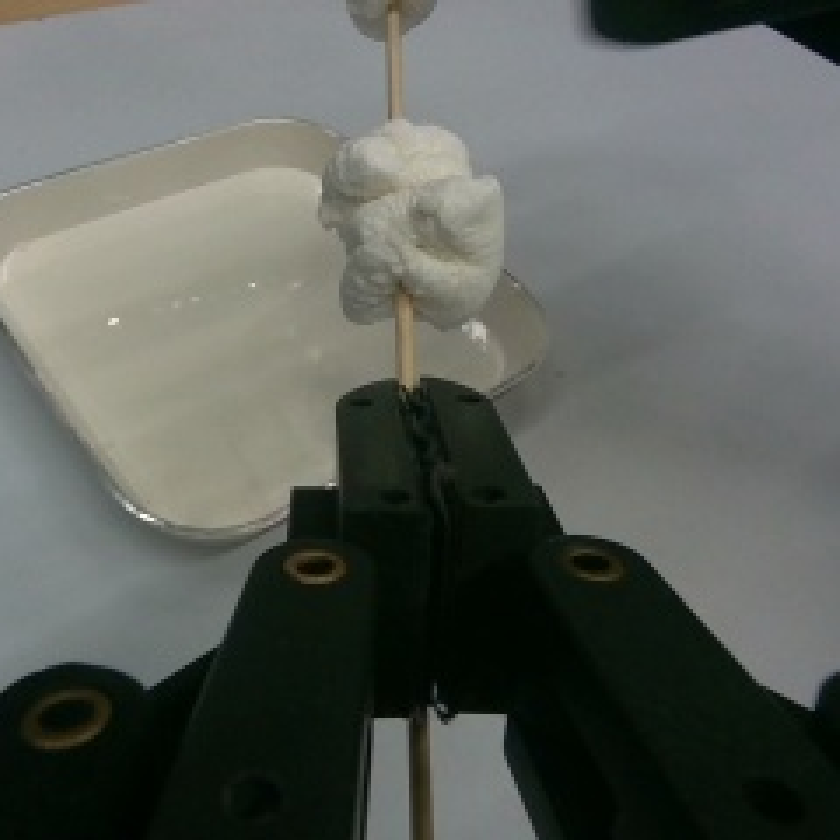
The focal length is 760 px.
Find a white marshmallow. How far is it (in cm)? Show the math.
Location: (414, 215)
Edges: (411, 124), (411, 295)
Size in the image = 295 - 124 = 171 px
Actual size ≈ 2.3 cm
Depth = focal length × actual size / size in the image = 760 × 2.3 / 171 = 10.2 cm
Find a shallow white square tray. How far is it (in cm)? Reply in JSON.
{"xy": [152, 264], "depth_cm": 26.3}
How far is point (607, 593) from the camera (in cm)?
6.8
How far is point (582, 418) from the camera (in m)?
0.251
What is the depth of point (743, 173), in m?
0.361
